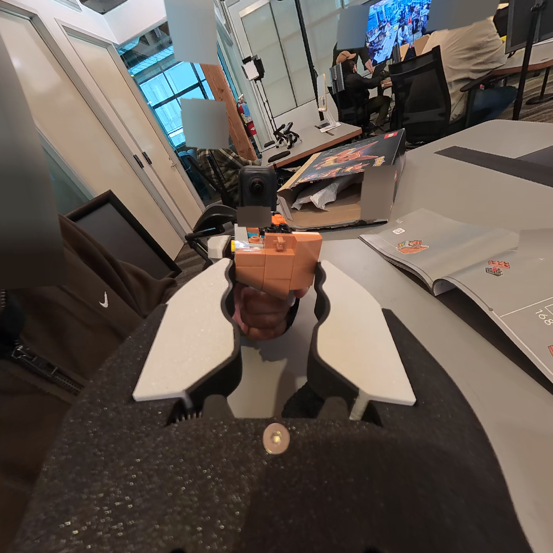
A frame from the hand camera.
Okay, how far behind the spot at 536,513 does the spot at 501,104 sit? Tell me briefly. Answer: by 1635 millimetres
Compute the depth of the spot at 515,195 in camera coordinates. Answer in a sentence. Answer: It's roughly 369 millimetres from the lens.
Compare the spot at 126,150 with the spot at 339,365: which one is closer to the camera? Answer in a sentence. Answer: The nearer one is the spot at 339,365.
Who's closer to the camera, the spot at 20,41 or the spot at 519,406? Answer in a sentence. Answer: The spot at 519,406 is in front.
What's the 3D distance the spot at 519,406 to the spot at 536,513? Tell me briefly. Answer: ~66 millimetres
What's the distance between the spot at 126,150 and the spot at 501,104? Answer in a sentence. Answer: My estimate is 3573 millimetres.
